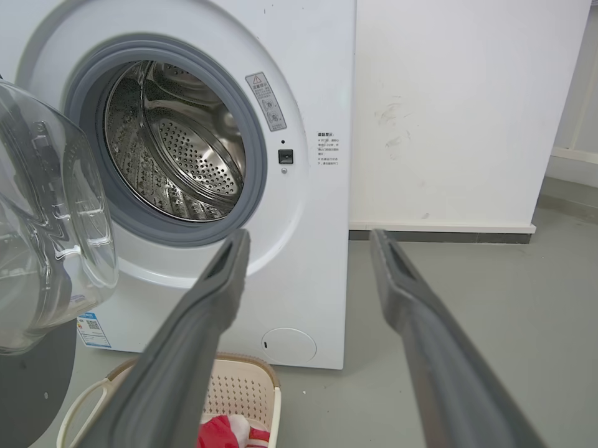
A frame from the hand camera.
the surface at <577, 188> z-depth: 1.41 meters
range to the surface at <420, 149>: 1.00 meters
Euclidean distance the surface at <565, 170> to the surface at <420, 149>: 1.01 meters
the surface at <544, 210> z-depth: 1.34 meters
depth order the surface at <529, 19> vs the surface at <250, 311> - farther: the surface at <529, 19>
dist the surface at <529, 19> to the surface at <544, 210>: 0.87 meters
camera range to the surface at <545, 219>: 1.27 meters
